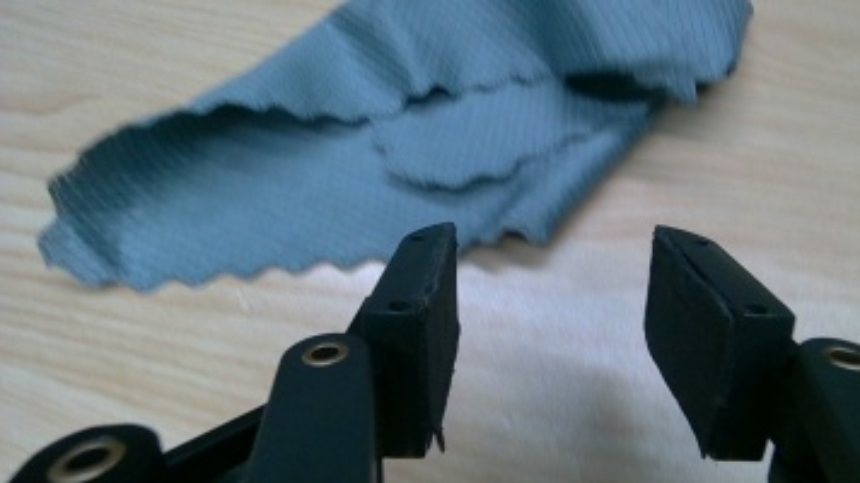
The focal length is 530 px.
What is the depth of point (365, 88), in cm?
17.4
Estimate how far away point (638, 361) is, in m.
0.128
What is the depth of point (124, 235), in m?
0.149
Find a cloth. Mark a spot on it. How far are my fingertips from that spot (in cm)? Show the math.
Where the fingertips would meet: at (552, 281), depth ≈ 11.2 cm
Cloth: at (399, 143), depth ≈ 16.5 cm
Ahead = object depth - fingertip depth = 16.5 - 11.2 = 5.3 cm
Right of the fingertips ≈ -4.4 cm
Down from the fingertips ≈ -4.0 cm
Distance = sqrt(ahead^2 + right^2 + down^2) = sqrt(5.3^2 + (-4.4)^2 + (-4.0)^2) = 8.0 cm
